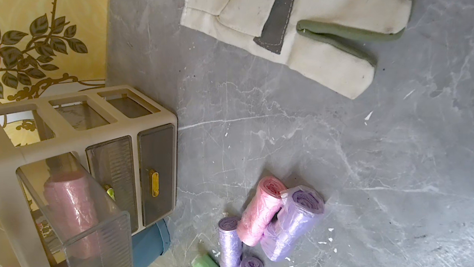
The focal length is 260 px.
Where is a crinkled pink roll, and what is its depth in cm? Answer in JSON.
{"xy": [265, 203], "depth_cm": 31.2}
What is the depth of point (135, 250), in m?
0.548
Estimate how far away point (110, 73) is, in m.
0.557
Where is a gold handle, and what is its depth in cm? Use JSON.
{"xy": [153, 173], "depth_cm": 43.0}
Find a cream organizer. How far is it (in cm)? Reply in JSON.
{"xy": [45, 240], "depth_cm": 35.2}
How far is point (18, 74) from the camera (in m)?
0.492
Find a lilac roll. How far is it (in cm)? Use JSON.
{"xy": [303, 211], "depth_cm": 27.5}
